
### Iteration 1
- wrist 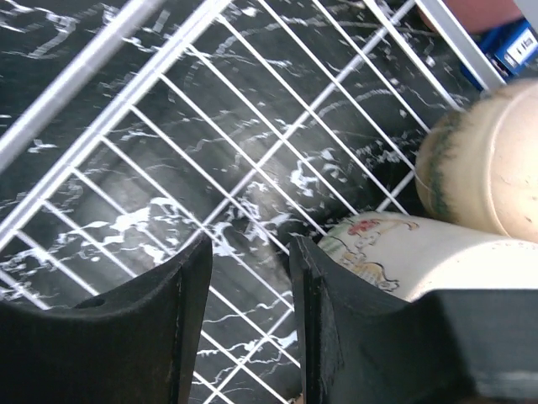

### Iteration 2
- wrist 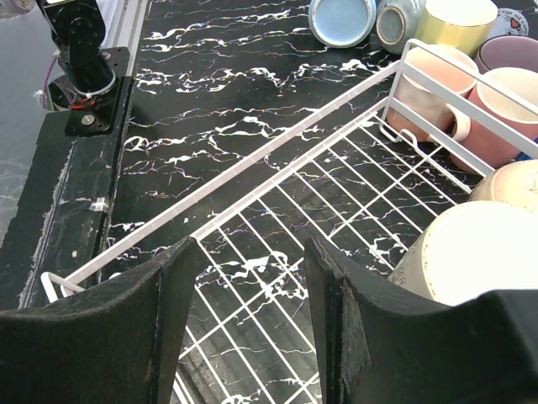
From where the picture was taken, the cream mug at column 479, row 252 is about 20.1cm away.
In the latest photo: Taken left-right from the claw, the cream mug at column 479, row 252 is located 13.7cm to the right.
